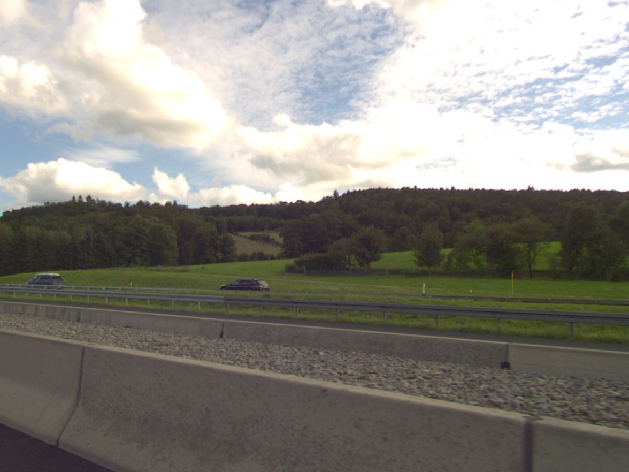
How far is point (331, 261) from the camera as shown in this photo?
79.1 meters

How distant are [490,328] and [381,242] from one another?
60.7 meters

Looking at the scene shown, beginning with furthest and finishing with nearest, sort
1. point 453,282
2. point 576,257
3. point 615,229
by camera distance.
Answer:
point 615,229
point 576,257
point 453,282

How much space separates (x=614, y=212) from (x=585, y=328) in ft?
222

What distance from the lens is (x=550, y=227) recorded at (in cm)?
7600

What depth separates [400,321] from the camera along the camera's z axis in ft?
73.0

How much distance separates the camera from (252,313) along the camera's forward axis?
945 inches

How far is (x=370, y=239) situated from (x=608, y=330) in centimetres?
6013

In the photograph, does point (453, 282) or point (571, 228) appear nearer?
point (453, 282)

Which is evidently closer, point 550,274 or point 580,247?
point 580,247

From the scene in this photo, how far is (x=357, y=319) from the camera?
930 inches

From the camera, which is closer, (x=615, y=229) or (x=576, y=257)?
(x=576, y=257)

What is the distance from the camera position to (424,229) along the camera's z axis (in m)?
79.4

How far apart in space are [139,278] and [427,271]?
4016 cm

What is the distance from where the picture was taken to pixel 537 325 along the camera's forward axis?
19.8m

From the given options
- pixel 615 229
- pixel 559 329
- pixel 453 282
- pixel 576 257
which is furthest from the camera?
pixel 615 229

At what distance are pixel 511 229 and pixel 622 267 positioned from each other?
43.7 ft

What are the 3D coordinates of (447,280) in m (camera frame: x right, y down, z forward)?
(16.95, 5.67, 71.42)

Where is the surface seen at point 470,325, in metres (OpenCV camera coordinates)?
(4.94, 2.81, 17.77)

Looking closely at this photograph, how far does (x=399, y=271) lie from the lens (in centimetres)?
7964

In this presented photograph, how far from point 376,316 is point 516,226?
61.0 metres

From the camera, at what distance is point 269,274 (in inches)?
3125

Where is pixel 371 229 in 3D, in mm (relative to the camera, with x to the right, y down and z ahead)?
(8069, -883, 79214)
